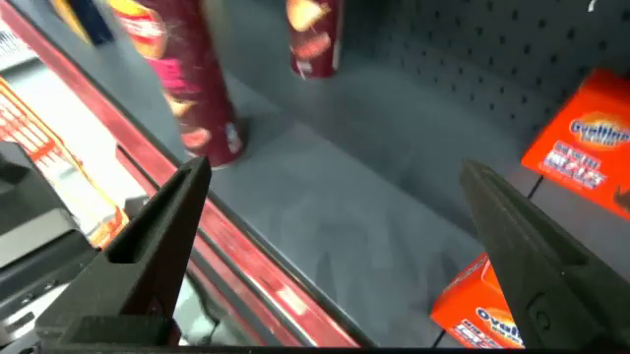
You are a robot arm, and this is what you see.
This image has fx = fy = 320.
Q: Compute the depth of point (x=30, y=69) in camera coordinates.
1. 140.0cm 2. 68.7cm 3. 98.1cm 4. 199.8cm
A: 4. 199.8cm
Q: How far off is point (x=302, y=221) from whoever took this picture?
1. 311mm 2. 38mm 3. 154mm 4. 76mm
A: 1. 311mm
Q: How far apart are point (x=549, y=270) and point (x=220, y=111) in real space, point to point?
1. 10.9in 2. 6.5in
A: 1. 10.9in
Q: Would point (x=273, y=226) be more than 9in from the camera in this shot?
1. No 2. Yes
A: 2. Yes
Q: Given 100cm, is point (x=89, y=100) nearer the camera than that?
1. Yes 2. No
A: 1. Yes
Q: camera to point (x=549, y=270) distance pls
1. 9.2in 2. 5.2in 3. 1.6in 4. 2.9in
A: 4. 2.9in
